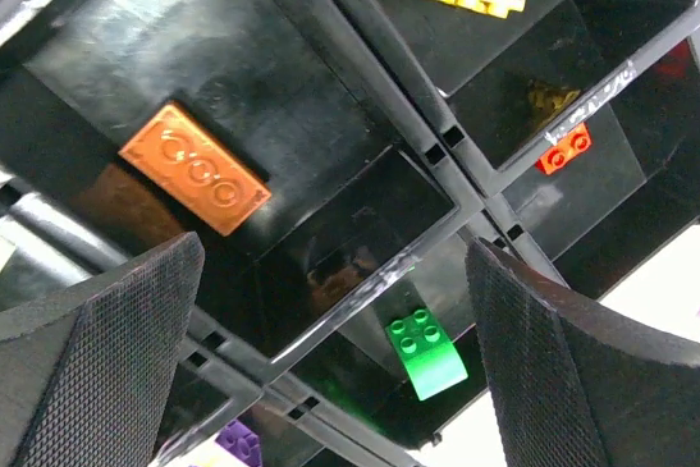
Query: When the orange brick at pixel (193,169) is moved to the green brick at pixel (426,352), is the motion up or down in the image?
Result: down
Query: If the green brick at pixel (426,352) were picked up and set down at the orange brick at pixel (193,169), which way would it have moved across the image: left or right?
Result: left
